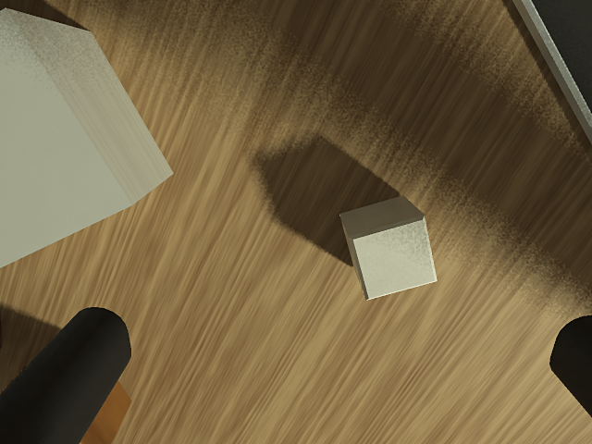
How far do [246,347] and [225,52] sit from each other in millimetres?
142

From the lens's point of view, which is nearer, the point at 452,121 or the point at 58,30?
the point at 58,30

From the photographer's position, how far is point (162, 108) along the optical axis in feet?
0.514

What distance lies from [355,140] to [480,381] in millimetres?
153

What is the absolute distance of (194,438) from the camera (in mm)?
218

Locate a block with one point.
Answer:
(65, 136)

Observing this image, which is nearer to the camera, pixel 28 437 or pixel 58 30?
pixel 28 437

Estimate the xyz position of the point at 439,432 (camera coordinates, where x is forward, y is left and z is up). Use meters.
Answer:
(0.221, -0.084, -0.124)

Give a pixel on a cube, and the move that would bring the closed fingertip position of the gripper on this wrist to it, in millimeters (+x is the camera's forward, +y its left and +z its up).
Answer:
(388, 247), offset (55, -26, 20)

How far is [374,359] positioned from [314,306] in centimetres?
4.7

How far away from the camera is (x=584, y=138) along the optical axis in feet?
0.541

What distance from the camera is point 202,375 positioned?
0.203 meters

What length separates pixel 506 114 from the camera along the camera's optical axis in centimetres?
16.1

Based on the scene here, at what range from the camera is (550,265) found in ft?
0.609

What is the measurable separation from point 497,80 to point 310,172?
3.38 inches

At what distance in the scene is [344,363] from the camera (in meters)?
0.203

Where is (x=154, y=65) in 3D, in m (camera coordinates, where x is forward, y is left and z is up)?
(0.151, 0.057, 0.063)

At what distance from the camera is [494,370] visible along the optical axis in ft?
0.679

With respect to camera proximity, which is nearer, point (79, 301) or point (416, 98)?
point (416, 98)
